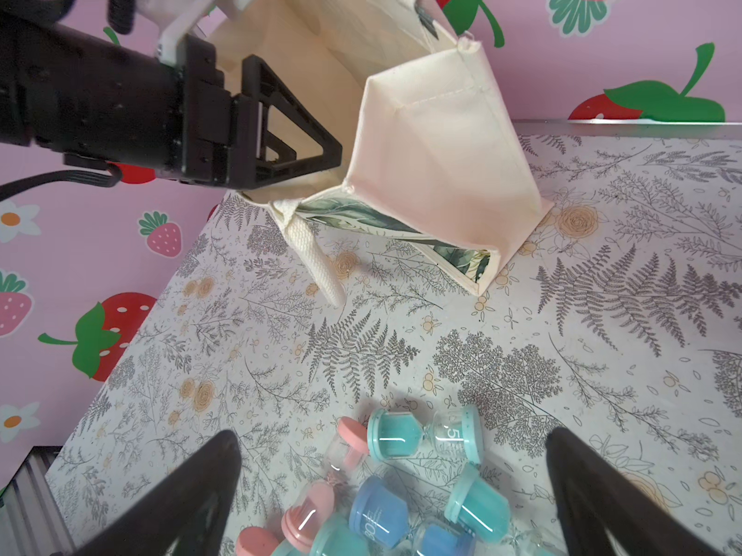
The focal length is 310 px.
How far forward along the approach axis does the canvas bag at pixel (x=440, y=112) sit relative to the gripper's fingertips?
~15.6 cm
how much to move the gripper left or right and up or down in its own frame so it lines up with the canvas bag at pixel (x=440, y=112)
Right by 3.0 cm, up by 8.4 cm
